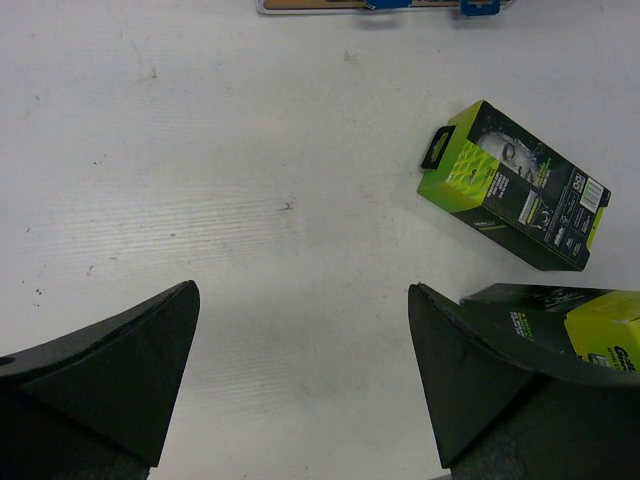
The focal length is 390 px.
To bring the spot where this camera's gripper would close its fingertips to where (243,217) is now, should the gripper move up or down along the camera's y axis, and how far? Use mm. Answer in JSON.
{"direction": "up", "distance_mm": 42}

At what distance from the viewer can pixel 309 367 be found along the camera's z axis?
14.67 inches

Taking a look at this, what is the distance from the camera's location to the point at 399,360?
0.397 metres

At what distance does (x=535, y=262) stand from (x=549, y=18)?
0.306 metres

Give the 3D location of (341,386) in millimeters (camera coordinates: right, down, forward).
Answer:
(23, 137, 380)

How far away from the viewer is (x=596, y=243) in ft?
1.561

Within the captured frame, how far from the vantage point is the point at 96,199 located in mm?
334

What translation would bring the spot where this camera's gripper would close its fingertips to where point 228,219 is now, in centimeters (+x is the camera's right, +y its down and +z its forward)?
(-7.7, -4.0, 21.3)

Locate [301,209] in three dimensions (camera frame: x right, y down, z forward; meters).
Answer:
(-0.016, -0.034, 0.381)

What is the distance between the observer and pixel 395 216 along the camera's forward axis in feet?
1.334

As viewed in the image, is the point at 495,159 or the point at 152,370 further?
the point at 495,159

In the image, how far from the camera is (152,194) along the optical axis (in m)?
0.346

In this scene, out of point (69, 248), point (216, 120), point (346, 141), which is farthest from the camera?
point (346, 141)

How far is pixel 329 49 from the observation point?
0.399m

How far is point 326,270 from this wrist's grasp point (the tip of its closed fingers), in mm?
234

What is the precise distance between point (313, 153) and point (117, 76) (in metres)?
0.188

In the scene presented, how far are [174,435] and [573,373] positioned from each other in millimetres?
350

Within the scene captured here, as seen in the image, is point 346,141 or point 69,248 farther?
point 346,141

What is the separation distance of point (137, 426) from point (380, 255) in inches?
12.61

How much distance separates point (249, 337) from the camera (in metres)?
0.360

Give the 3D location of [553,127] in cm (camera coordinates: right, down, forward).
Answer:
(28.4, -14.1, 47.0)

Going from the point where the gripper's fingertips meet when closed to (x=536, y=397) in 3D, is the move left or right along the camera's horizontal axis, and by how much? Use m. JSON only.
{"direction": "right", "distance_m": 0.041}

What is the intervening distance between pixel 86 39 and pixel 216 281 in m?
0.240

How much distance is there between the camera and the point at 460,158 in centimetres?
36.8

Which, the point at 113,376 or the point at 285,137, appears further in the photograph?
the point at 285,137

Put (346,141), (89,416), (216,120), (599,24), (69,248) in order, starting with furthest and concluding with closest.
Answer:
(599,24)
(346,141)
(216,120)
(69,248)
(89,416)

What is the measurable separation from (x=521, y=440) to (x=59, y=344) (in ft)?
0.313
